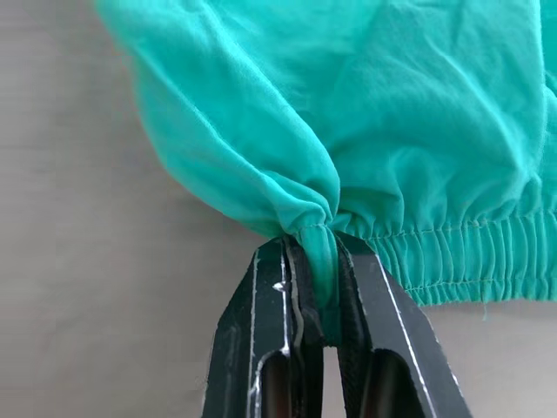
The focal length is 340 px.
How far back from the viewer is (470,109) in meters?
0.09

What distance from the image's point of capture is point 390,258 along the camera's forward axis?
0.10 meters

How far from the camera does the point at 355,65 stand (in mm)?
98

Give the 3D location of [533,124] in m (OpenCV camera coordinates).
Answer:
(0.076, -0.025, 0.099)

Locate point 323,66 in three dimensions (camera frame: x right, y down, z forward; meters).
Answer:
(0.013, -0.041, 0.099)

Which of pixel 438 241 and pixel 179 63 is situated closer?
pixel 179 63

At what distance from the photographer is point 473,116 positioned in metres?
0.09

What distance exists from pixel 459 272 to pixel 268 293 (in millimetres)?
69

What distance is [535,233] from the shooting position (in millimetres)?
105

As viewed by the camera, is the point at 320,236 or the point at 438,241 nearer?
the point at 320,236

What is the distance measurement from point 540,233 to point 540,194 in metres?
0.01

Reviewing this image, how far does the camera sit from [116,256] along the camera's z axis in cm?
9.9

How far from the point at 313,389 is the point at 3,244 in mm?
96

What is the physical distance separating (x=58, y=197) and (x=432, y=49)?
0.12 m

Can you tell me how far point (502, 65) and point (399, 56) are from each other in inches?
1.21

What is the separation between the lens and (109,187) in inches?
4.05

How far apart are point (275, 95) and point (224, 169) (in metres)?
0.02

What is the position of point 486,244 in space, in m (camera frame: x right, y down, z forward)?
(0.065, 0.011, 0.104)

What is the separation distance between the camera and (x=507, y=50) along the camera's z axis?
98 mm

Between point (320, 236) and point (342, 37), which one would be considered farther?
point (342, 37)

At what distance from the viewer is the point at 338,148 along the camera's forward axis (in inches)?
3.87
